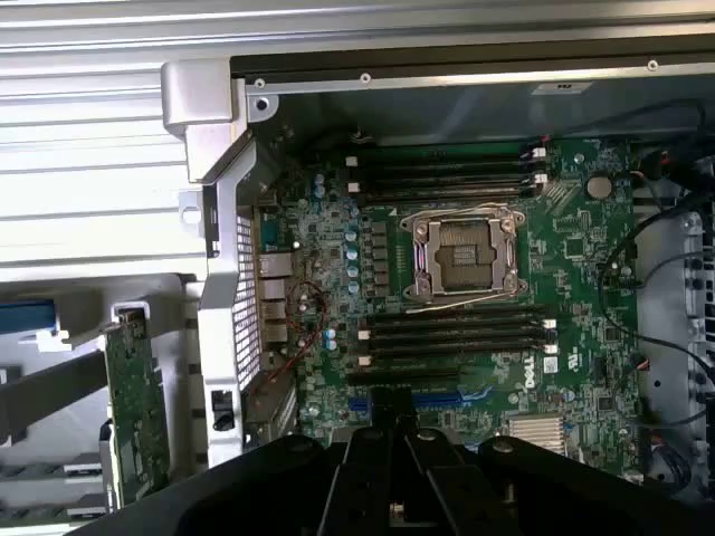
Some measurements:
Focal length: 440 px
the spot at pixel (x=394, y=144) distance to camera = 35 cm
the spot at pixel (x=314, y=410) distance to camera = 36 cm
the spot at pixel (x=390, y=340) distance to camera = 36 cm
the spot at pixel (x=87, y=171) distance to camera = 38 cm
